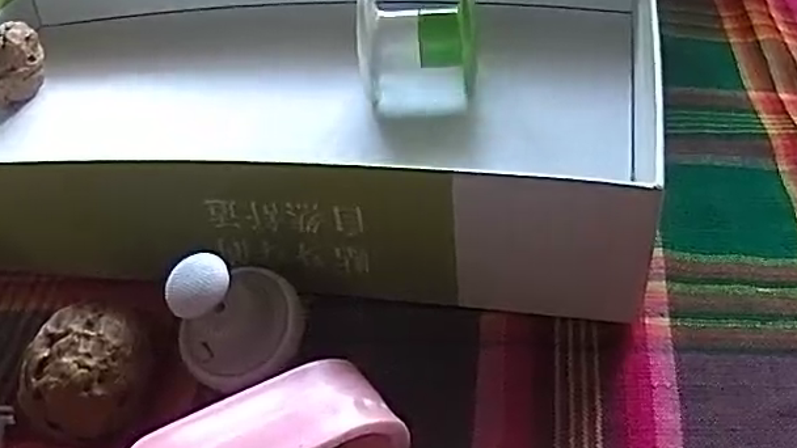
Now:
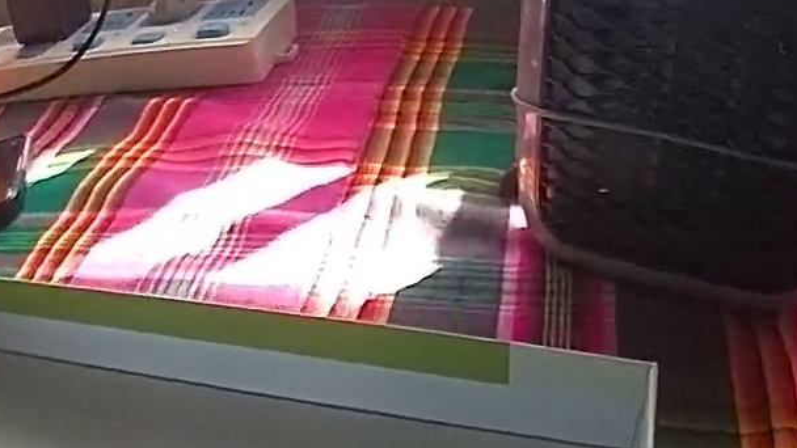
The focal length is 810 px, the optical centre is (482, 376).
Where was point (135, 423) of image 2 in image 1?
[204, 33]
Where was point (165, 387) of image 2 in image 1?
[229, 11]
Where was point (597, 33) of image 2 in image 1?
out of view
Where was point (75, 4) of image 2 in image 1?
out of view
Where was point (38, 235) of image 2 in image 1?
out of view
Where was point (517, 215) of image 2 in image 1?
out of view
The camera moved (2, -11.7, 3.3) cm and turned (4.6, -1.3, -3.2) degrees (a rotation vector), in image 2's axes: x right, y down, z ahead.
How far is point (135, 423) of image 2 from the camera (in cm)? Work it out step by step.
In image 1: (204, 33)
Lens distortion: too large to triangulate
Depth ≈ 22.6 cm
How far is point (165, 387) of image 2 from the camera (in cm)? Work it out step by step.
In image 1: (229, 11)
Lens distortion: too large to triangulate
Depth ≈ 23.5 cm
